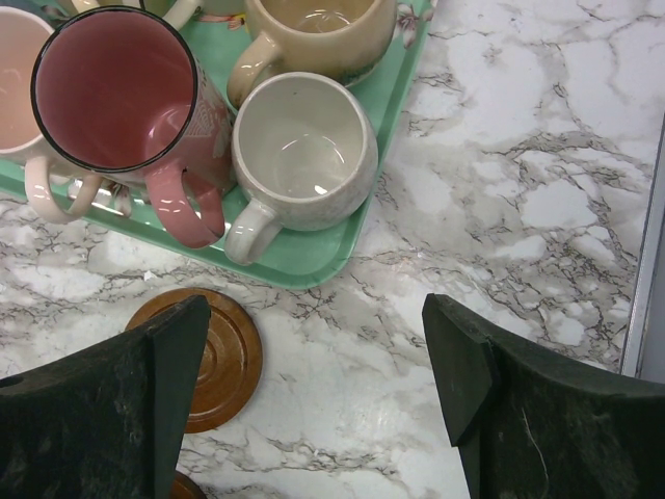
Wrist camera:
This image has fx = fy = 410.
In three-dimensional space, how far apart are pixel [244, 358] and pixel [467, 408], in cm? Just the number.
23.3

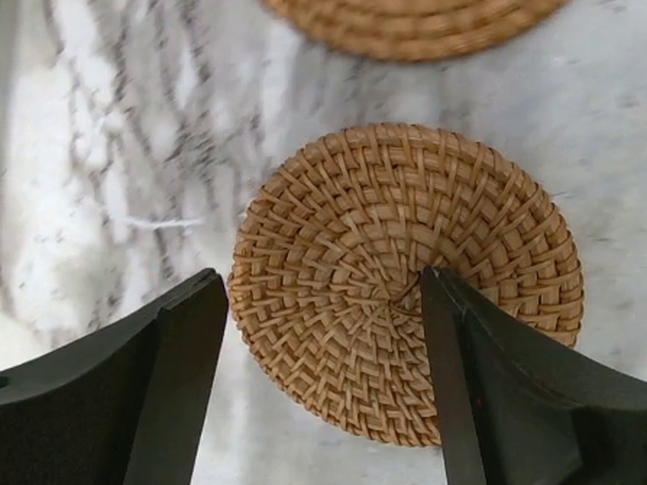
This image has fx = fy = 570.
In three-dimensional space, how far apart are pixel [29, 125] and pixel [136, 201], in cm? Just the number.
4.1

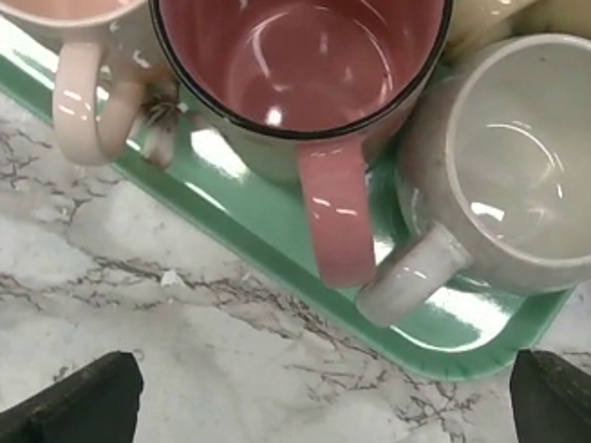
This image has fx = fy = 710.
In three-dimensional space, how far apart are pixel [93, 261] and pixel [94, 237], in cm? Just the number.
1.1

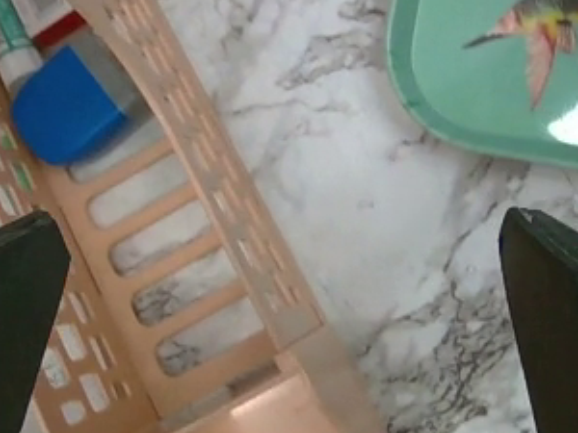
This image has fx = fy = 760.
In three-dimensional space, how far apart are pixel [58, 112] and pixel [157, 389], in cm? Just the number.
12.5

